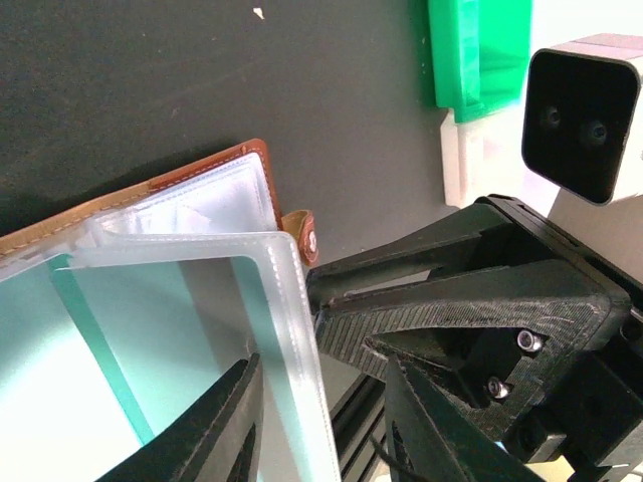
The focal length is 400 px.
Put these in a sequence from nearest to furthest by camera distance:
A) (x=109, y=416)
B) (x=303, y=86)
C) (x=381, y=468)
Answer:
(x=109, y=416) → (x=303, y=86) → (x=381, y=468)

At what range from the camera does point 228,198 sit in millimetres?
145

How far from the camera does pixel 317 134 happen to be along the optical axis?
214 mm

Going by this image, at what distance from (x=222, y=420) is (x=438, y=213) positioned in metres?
0.417

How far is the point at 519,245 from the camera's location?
0.468 feet

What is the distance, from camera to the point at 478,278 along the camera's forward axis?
117mm

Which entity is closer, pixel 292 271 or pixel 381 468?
pixel 292 271

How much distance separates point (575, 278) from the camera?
11.5 centimetres

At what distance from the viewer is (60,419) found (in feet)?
0.333

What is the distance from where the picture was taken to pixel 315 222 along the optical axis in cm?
21.9

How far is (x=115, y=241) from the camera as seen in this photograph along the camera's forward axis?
11.0 cm

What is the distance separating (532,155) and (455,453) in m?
0.123

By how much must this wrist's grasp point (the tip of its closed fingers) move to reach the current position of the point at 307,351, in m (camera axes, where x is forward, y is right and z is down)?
(0.004, -0.004, -0.006)

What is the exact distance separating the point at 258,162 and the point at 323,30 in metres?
0.100

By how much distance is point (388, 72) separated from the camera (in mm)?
291

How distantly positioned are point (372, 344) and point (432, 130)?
1.087 feet

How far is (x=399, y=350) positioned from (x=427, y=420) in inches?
2.68

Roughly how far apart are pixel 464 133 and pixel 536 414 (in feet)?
1.050

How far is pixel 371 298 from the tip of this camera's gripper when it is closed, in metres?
0.030

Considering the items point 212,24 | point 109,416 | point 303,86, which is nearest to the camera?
point 109,416

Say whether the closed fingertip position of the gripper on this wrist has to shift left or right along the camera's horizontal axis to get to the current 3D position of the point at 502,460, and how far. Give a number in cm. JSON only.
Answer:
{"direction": "right", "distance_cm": 2.4}

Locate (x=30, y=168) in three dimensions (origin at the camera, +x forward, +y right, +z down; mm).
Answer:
(98, -73, -19)

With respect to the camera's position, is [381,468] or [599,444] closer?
[599,444]

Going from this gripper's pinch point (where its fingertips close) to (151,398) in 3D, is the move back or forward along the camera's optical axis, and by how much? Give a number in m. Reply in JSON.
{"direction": "forward", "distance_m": 0.026}

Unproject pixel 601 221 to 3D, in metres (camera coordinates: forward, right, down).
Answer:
(0.137, 0.098, -0.008)

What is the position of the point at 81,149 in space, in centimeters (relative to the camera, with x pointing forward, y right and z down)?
(10.8, -6.7, -2.6)

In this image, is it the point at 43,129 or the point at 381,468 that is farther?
the point at 381,468
